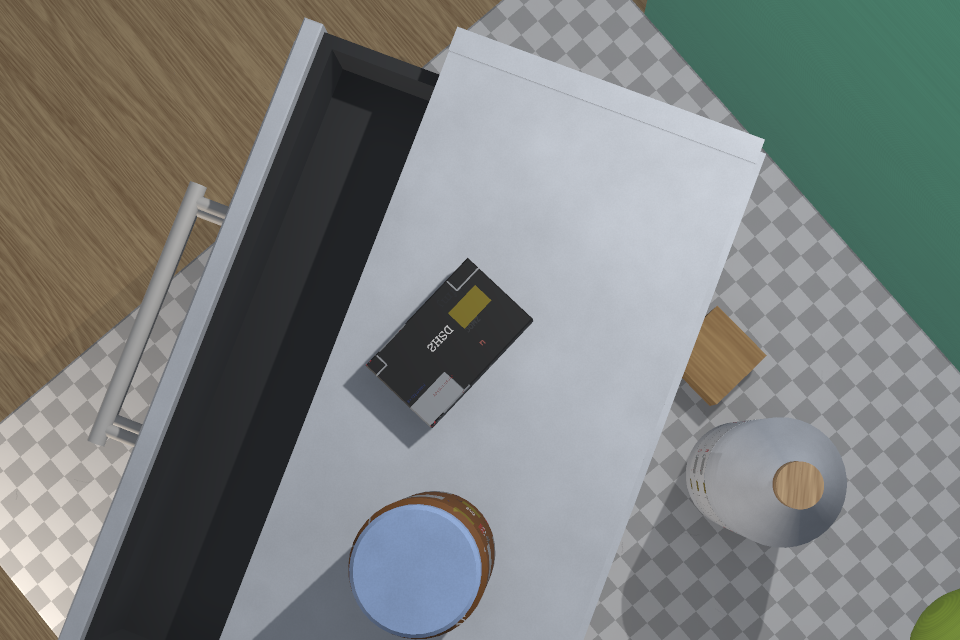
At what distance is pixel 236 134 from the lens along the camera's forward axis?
87.52 inches

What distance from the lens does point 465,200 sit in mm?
896

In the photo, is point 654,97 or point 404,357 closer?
point 404,357

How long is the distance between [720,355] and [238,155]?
1139 mm

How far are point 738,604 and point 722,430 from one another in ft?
0.588

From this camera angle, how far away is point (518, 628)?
876 mm

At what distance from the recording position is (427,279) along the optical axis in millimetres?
894

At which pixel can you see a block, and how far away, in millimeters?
(720, 357), 1248 millimeters

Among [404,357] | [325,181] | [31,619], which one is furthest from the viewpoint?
[31,619]

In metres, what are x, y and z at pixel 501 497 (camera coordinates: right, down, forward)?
(0.012, 0.100, 0.882)

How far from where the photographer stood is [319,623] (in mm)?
881

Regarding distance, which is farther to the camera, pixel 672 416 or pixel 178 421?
pixel 672 416

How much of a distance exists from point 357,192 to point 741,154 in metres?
0.241

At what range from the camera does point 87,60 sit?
2240 millimetres

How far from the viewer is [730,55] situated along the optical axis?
1724 mm

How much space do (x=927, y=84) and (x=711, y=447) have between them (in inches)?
14.67

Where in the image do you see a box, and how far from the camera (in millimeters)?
(449,343), 869 millimeters

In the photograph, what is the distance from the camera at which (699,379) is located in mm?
1247

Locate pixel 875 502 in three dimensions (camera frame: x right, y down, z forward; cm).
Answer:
(32.4, 15.0, 128.9)
